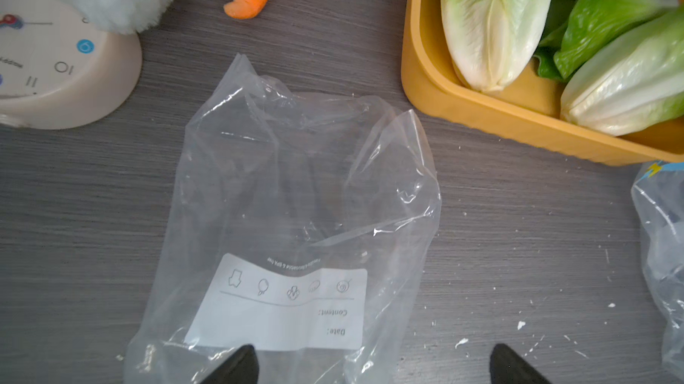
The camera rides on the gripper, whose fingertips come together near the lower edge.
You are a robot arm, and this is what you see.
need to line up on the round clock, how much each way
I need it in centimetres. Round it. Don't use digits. Left by twenty-one centimetres / up by nine centimetres.
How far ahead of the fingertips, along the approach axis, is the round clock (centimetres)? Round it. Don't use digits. Fourteen centimetres.
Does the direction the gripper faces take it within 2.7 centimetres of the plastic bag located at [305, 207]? No.
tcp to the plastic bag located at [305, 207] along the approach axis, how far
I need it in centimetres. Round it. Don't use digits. Fifteen centimetres.
